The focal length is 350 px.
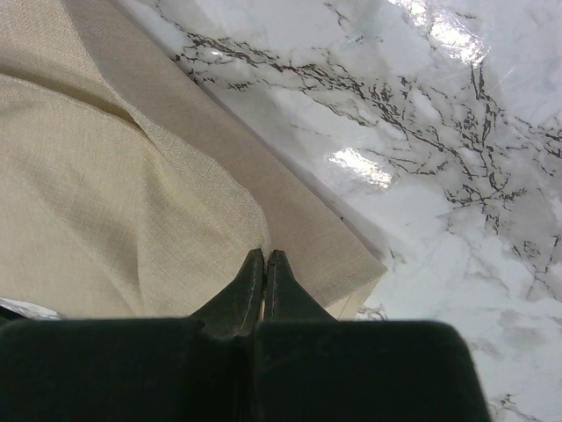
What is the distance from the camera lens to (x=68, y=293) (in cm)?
27.0

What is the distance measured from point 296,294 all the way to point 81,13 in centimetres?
16.2

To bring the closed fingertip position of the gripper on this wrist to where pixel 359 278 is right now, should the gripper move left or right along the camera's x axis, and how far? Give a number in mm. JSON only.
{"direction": "right", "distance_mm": 49}

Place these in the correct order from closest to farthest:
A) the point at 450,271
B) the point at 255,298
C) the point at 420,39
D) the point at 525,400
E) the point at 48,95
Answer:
the point at 255,298
the point at 420,39
the point at 48,95
the point at 450,271
the point at 525,400

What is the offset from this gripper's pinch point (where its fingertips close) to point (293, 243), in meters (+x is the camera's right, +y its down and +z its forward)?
(0.012, -0.004, 0.035)

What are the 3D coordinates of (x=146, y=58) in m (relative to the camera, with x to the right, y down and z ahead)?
(-0.066, -0.074, 0.164)

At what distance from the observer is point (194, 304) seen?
24.1cm

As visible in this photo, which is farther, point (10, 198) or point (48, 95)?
point (10, 198)

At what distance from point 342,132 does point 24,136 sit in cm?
18.7

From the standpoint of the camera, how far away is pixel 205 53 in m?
0.162

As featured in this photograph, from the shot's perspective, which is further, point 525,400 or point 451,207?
point 525,400

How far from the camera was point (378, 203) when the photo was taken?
7.58 inches

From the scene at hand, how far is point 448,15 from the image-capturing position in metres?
0.140

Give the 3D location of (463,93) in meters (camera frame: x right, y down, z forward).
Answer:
(0.082, -0.054, 0.155)

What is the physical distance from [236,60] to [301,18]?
3.5 cm

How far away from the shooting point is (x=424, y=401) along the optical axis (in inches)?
1.17

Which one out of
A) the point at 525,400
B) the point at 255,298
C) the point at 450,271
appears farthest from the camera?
the point at 525,400

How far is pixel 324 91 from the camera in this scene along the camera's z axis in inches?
6.45

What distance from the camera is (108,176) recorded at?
0.209 meters

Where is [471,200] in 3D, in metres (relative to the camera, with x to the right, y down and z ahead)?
(0.100, -0.007, 0.183)

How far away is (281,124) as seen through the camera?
0.577 feet

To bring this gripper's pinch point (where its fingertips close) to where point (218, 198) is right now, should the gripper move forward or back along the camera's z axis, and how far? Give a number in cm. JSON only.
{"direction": "forward", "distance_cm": 3.5}

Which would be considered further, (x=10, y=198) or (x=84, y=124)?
(x=10, y=198)

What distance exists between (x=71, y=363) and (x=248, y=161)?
15.2 centimetres

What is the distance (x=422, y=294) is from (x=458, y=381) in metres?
0.212

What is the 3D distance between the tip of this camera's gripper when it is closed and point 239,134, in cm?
6.8

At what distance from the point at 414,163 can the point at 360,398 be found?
0.164 meters
